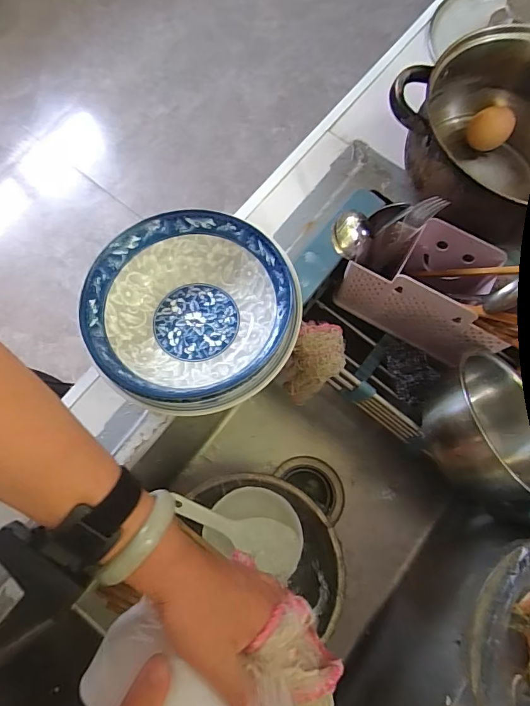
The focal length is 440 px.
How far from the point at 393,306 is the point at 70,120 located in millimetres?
1502

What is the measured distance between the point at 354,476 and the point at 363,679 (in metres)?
0.240

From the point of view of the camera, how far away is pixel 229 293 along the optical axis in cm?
43.5

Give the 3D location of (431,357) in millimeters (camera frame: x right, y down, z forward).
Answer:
(201, 6, 527)

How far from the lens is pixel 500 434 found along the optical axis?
1.450 ft

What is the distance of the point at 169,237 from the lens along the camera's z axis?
42.1cm

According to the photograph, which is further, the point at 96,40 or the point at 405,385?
the point at 96,40

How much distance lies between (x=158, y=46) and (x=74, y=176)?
2.065 ft

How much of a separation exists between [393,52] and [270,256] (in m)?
0.379

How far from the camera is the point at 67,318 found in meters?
1.320

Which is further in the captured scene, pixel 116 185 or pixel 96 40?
pixel 96 40

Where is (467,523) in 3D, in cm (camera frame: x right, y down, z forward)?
(27.0, 22.8, 58.3)

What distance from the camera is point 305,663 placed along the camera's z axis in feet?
1.007

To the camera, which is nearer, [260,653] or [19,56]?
[260,653]

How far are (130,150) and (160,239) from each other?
1250 mm

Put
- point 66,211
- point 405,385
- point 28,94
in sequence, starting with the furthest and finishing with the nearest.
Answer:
point 28,94
point 66,211
point 405,385

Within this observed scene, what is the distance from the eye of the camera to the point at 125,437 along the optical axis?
17.06 inches

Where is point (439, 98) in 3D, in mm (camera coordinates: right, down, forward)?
(206, -301, 516)

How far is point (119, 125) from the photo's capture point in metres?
1.513

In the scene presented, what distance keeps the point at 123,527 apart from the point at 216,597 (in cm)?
8.2

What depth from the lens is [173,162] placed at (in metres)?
1.472

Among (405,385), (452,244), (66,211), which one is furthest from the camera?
(66,211)

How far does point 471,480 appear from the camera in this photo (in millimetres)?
413
